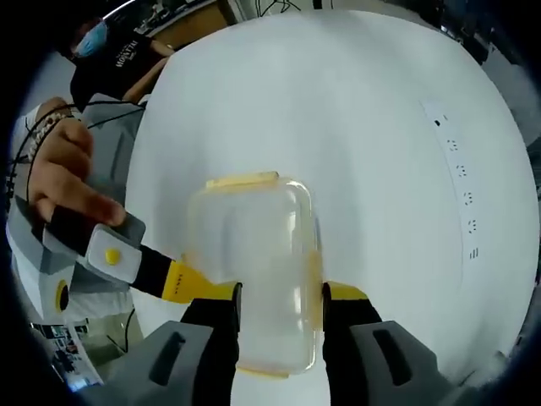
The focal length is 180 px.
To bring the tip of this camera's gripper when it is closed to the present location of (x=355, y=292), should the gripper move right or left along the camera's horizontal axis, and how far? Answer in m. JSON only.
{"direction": "right", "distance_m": 0.033}

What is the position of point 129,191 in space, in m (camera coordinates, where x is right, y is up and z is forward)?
(-0.301, 0.029, 0.272)

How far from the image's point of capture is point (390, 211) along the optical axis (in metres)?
0.177

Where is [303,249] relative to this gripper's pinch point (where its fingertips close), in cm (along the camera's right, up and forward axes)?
(1.6, 0.9, 5.5)

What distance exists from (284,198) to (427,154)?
21.0 cm

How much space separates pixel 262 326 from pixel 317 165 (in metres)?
0.207

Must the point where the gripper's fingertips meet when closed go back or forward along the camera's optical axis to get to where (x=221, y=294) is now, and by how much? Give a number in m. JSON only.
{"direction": "back", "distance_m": 0.043}

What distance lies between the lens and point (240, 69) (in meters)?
0.263

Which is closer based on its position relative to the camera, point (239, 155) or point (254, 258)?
point (254, 258)

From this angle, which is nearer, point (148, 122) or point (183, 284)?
point (183, 284)

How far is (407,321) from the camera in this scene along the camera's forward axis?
0.478 ft

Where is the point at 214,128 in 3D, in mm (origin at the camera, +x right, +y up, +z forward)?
(-97, 119, 245)

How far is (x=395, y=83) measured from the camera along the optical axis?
19.9 cm

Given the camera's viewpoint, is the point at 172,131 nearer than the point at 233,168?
No

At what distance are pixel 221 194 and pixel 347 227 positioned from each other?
15.6 centimetres

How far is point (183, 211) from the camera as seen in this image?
230 mm

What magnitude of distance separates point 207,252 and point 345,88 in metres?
0.305

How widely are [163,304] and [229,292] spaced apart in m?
0.233

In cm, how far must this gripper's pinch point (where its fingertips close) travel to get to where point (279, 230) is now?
6.9

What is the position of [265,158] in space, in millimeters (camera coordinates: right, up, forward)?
(-15, 59, 217)

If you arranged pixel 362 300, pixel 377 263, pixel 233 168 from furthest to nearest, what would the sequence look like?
1. pixel 233 168
2. pixel 377 263
3. pixel 362 300

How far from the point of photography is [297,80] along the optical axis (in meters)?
0.232

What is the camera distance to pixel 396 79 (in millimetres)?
200

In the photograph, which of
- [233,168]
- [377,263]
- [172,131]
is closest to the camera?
[377,263]

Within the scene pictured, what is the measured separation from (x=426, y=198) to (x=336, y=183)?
4.91 inches

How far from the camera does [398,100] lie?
0.636 ft

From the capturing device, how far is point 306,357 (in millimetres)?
164
